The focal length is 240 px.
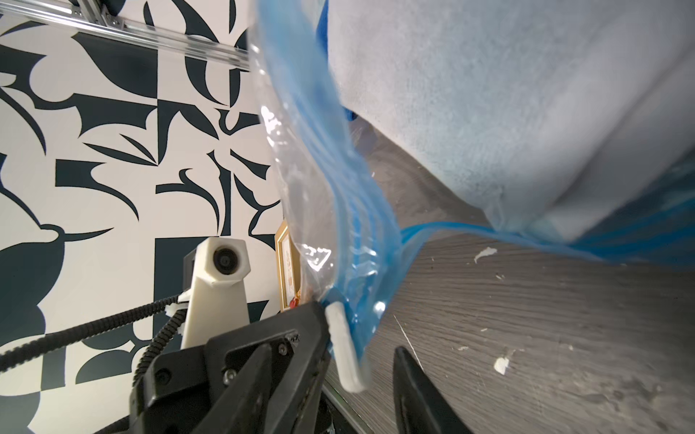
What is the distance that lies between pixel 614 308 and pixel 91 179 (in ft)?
2.59

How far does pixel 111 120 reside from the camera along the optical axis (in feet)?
1.85

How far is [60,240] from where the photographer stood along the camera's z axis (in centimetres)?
49.8

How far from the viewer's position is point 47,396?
1.498 ft

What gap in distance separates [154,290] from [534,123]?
2.285 feet

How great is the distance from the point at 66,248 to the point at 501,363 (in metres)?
0.74

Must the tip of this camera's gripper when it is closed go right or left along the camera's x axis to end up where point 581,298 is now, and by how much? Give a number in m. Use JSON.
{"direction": "right", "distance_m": 0.106}

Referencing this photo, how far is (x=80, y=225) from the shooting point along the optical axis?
1.692 ft

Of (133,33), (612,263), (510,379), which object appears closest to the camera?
(612,263)

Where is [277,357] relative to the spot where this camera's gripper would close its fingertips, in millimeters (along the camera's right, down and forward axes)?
(-34, 14, 28)

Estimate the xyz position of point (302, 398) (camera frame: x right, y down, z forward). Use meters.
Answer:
(-0.013, 0.068, 0.099)

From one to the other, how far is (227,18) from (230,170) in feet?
1.14

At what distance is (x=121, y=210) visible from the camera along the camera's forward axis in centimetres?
54.9

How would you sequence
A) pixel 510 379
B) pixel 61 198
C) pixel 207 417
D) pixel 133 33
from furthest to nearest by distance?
pixel 133 33
pixel 61 198
pixel 510 379
pixel 207 417

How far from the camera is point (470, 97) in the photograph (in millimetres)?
113

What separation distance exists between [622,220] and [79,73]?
2.897 feet

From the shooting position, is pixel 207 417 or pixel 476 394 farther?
pixel 476 394

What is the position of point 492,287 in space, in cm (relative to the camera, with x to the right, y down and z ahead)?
(9.5, 3.8, 14.7)

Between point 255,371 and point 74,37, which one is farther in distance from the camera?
point 74,37

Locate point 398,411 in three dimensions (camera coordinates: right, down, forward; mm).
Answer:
(22, 61, 83)

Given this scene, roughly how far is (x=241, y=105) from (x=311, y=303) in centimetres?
72.0

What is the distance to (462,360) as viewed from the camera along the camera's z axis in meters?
0.17

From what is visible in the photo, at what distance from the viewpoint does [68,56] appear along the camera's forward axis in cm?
54.5

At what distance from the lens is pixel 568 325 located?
11.4 centimetres

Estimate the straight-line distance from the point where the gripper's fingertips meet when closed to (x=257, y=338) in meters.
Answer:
0.06

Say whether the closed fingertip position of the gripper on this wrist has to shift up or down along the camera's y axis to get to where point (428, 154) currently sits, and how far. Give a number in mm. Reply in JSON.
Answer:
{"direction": "up", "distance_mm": 86}

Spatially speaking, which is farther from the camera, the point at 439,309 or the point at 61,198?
the point at 61,198
